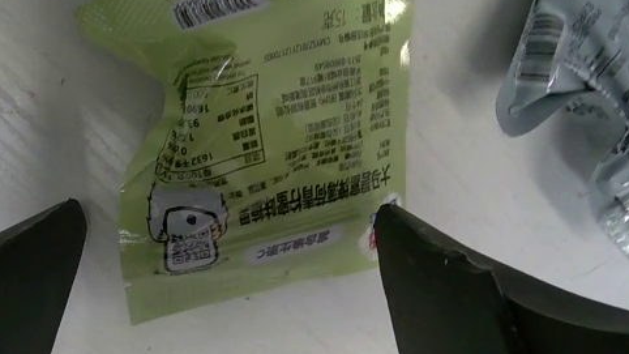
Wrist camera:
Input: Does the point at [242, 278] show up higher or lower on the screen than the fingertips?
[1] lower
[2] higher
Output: 1
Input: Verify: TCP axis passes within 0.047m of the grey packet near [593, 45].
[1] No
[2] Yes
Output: 1
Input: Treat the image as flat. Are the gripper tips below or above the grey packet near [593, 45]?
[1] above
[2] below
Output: 2
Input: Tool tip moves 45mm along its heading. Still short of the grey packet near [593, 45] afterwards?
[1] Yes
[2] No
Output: 2
